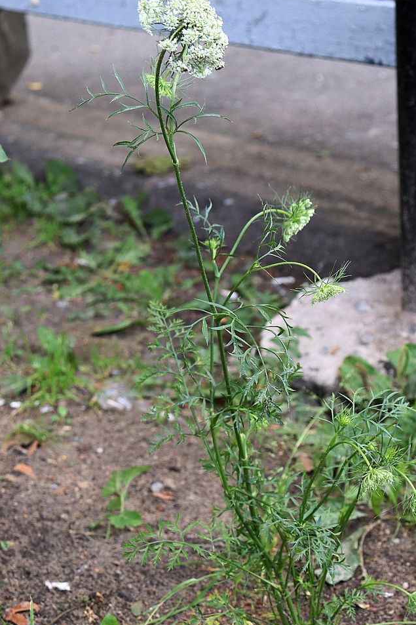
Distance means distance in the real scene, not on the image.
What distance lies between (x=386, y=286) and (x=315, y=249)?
0.58m

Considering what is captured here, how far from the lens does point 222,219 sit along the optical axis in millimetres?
3889

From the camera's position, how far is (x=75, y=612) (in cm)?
194

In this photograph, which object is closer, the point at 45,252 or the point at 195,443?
the point at 195,443

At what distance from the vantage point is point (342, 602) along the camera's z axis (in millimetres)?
1618

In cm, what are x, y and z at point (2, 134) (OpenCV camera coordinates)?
(-131, -114, 510)

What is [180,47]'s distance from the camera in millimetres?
1239

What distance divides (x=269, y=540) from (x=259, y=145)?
11.3 ft

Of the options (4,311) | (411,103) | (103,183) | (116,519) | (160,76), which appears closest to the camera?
(160,76)

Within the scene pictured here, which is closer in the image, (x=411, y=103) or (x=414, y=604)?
(x=414, y=604)

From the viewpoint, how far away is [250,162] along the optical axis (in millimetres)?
4522

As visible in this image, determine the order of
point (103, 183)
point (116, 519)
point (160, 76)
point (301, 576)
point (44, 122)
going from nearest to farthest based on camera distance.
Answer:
point (160, 76) → point (301, 576) → point (116, 519) → point (103, 183) → point (44, 122)

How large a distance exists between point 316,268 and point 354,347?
771 millimetres

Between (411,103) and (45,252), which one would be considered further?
(45,252)

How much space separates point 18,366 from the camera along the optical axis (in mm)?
2981

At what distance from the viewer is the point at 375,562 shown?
206 centimetres

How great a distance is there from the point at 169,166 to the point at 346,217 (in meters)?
1.09

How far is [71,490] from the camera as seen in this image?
237cm

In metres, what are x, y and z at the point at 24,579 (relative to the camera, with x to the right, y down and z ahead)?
(-0.47, 0.68, 2.02)

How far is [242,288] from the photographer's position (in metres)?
3.34

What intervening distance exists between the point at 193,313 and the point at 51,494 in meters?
1.14

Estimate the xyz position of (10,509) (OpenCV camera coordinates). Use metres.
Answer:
(-0.56, 0.56, 2.25)

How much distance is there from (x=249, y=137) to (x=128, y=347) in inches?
89.9
